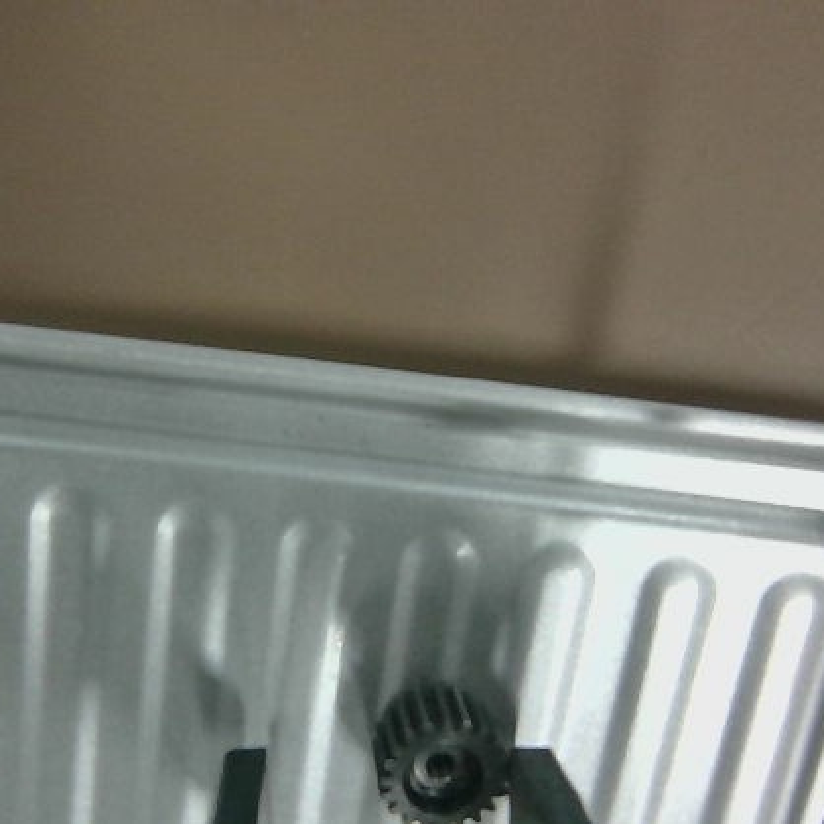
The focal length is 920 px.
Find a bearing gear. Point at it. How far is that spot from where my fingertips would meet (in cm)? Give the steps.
Where the fingertips would meet: at (386, 803), depth ≈ 16.0 cm
Bearing gear: at (440, 757), depth ≈ 14.9 cm
Ahead = object depth − fingertip depth = 14.9 − 16.0 = -1.1 cm
Right of the fingertips ≈ 0.8 cm
Down from the fingertips ≈ -1.1 cm
Total distance = √(ahead² + right² + down²) = √((-1.1)² + 0.8² + (-1.1)²) = 1.7 cm
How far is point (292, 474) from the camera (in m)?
0.148
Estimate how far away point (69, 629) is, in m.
0.154
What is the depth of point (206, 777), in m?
0.161
